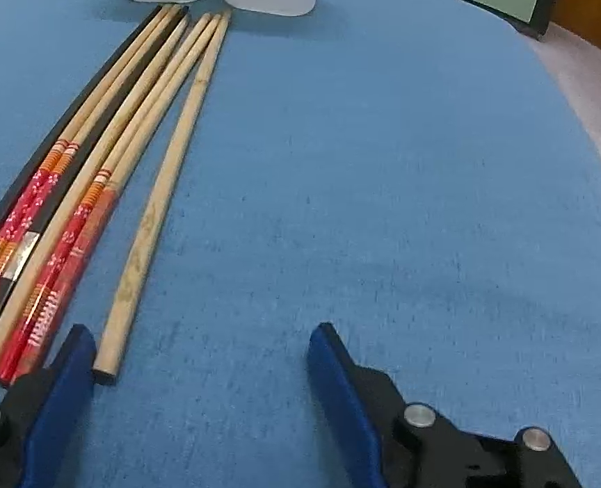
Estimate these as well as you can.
Query: Is the point at (x=227, y=263) located more distant from the camera compared to the point at (x=458, y=101)?
Result: no
Query: Give an estimate of the distance between the point at (x=458, y=101) and the blue table at (x=410, y=190). (in mm) Roughly is fine. Reply in plain English.
Result: The vector from the point at (x=458, y=101) to the blue table at (x=410, y=190) has a length of 89mm.
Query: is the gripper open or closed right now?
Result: open
Query: How far back from the lens is the blue table at (x=410, y=190) in mm? Roughly is fine. Reply in plain English.
Result: The blue table at (x=410, y=190) is at a depth of 175mm.
Query: Are the camera and the point at (x=498, y=65) separated by more than 500mm?
Result: no
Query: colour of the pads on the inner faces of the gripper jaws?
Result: blue
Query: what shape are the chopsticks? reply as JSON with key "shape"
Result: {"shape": "long thin rods"}
